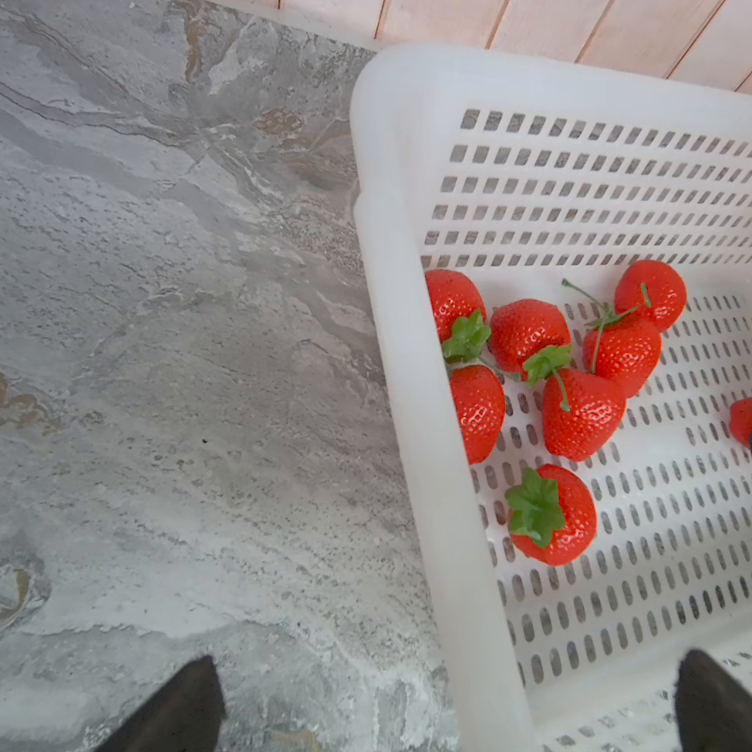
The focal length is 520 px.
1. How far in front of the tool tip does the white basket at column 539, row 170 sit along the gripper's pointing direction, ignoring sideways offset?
7.2 in
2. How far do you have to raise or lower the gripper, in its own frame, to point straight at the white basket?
Up by 2.5 in
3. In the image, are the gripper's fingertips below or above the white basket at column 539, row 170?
Below
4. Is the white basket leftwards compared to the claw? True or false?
False
